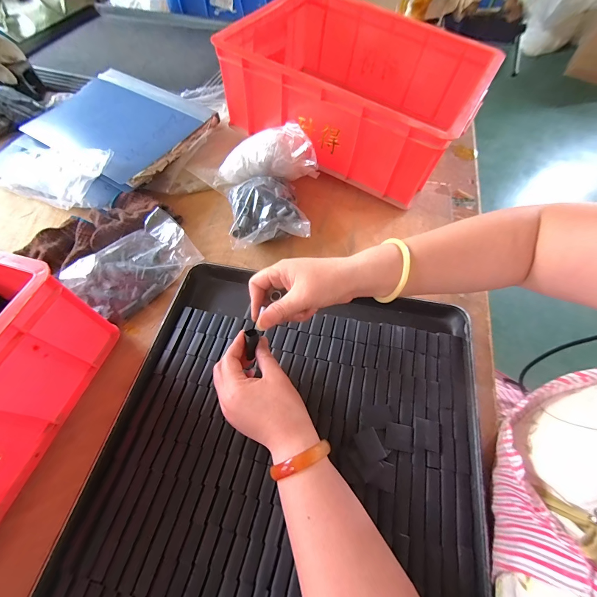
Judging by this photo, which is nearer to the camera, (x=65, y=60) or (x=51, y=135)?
(x=51, y=135)

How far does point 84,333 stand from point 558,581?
18.36 inches

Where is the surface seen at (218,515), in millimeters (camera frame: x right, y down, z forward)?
(-80, 217, 302)

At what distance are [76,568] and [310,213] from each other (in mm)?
520

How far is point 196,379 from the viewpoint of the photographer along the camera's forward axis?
370mm

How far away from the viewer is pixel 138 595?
0.893 feet

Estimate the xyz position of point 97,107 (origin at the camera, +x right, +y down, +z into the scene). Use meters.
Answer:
(-0.386, -0.368, 0.581)

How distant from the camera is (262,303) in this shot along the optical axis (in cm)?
33.3

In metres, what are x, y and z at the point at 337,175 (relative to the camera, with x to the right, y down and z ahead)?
(0.070, -0.221, 0.543)

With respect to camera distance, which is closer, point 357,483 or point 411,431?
point 357,483

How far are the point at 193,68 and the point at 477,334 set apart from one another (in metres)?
0.897

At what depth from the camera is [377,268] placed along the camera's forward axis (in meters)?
0.308

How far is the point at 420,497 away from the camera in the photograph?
30.9 cm

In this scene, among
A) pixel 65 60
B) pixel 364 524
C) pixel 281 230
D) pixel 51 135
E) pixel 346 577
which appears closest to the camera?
pixel 346 577

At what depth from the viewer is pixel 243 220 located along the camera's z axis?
18.34 inches

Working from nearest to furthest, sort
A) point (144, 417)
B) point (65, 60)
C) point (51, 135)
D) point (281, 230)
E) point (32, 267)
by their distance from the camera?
point (32, 267) < point (144, 417) < point (281, 230) < point (51, 135) < point (65, 60)

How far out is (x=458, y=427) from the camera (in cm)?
34.1

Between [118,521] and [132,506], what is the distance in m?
0.016

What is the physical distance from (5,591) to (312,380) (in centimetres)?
35.4

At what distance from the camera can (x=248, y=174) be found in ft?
1.674

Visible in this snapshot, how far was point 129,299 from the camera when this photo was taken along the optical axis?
42.7cm

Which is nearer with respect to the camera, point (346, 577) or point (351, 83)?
point (346, 577)

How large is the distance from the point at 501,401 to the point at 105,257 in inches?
25.15
